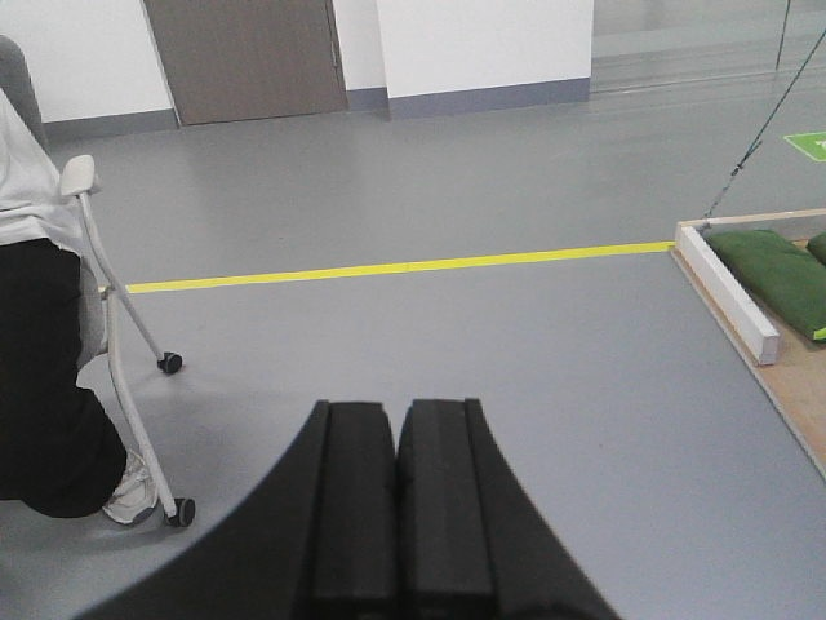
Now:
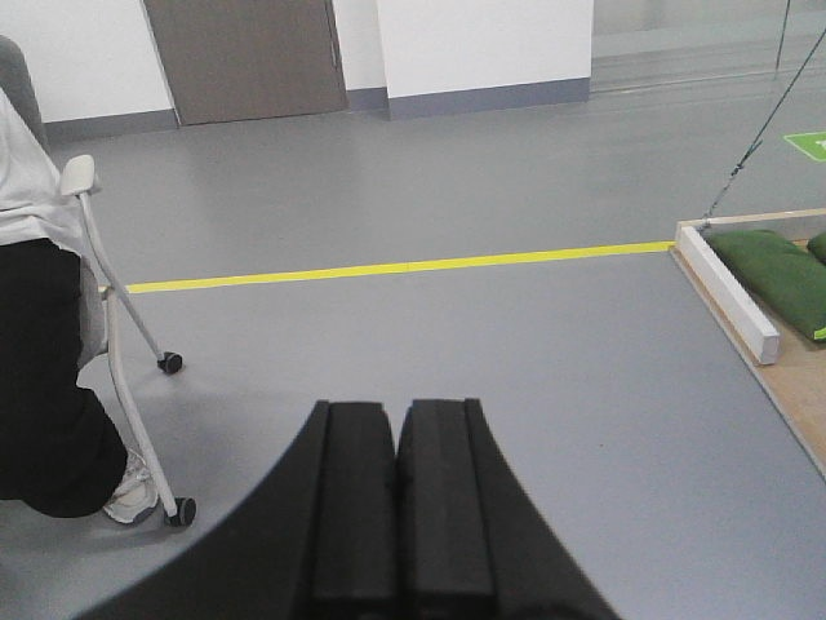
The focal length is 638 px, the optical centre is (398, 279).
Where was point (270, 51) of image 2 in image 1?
[270, 51]
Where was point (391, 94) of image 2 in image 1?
[391, 94]
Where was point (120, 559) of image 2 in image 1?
[120, 560]
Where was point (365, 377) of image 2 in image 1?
[365, 378]
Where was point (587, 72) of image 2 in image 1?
[588, 73]
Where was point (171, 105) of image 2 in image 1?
[170, 105]
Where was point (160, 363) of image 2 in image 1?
[160, 363]
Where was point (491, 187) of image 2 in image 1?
[491, 188]
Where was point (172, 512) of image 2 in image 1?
[171, 512]
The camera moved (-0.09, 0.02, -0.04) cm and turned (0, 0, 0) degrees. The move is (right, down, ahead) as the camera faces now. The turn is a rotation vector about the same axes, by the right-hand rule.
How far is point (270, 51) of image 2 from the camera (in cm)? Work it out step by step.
Same point in image 1: (270, 51)
Lens distortion: small
With the camera's turn undone = (270, 51) rotated by (0, 0, 0) degrees = (270, 51)
Shift in x = 270 − 270 = 0 px, too small to triangulate
Depth ≈ 326.3 cm
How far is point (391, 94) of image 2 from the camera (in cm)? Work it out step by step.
Same point in image 1: (391, 94)
Lens distortion: small
With the camera's turn undone = (391, 94) rotated by (0, 0, 0) degrees = (391, 94)
Shift in x = 391 − 391 = 0 px, too small to triangulate
Depth ≈ 310.2 cm
